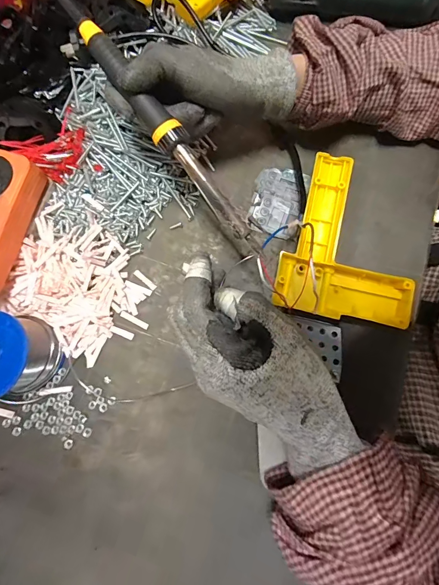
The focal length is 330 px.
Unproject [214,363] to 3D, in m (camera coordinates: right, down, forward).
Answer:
(-0.003, 0.039, 0.206)

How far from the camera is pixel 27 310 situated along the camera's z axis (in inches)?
12.29

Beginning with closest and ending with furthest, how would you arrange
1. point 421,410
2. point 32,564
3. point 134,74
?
point 134,74
point 32,564
point 421,410

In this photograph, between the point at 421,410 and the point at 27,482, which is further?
the point at 421,410

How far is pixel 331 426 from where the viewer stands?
22.3cm

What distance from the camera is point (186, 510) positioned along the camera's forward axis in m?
0.308

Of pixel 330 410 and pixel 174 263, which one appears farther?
pixel 174 263

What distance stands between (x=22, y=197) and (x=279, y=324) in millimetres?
242

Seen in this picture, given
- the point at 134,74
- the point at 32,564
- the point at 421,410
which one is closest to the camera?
the point at 134,74

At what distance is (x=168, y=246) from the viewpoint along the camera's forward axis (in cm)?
33.3

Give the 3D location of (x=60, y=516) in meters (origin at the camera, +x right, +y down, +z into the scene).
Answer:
(-0.130, 0.177, 0.308)

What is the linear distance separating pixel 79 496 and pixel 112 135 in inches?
12.75

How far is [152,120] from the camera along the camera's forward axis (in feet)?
0.769

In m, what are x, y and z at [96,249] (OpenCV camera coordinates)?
(-0.119, -0.045, 0.320)

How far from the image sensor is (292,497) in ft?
0.757

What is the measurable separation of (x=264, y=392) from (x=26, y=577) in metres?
0.255

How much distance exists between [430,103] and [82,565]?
0.487 meters

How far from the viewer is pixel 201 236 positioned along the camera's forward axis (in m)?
0.332

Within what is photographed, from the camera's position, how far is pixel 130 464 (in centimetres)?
31.4

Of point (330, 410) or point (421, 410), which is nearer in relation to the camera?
point (330, 410)

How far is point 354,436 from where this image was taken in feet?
0.754

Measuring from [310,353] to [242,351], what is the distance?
4.5cm

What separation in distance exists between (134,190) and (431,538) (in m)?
0.346
